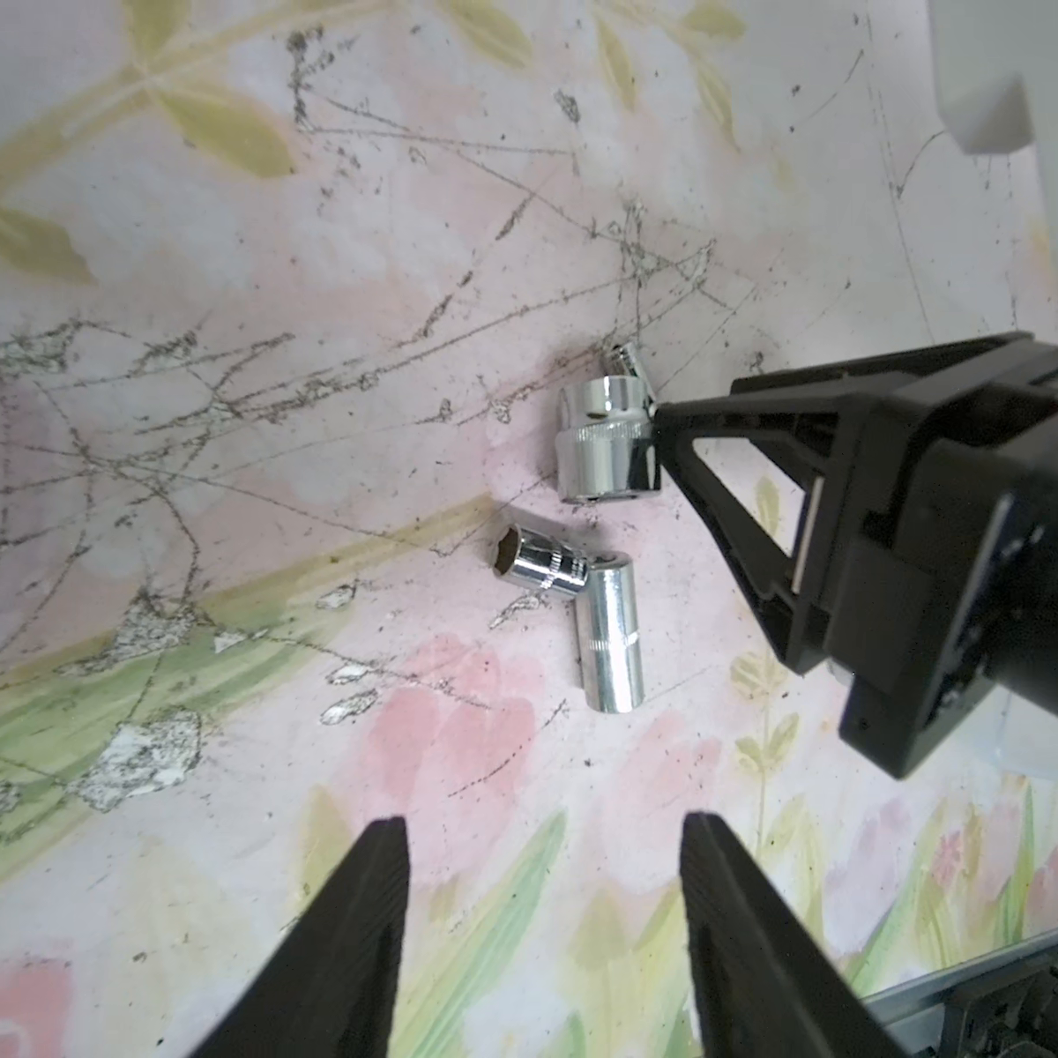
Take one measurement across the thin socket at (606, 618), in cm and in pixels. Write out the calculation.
Actual size ~ 4.9 cm
Edge pixels: (600, 554), (615, 713)
Size in the image = sqrt((615 - 600)**2 + (713 - 554)**2) = 160 px
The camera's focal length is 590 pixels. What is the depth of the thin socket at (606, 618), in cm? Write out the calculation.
Distance = focal length * actual size / size in the image = 590 * 4.9 / 160 = 18.1 cm
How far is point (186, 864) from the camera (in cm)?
15.2
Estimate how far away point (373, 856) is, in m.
0.083
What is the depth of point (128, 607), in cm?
14.1
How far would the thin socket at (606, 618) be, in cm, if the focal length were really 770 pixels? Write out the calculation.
Distance = focal length * actual size / size in the image = 770 * 4.9 / 160 = 23.6 cm
